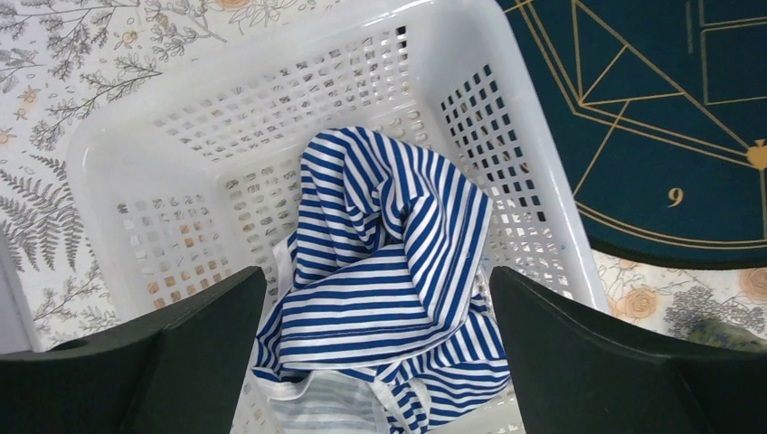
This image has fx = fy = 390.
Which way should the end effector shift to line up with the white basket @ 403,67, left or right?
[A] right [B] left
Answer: A
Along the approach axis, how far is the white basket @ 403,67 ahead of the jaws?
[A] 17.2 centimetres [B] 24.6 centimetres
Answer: A
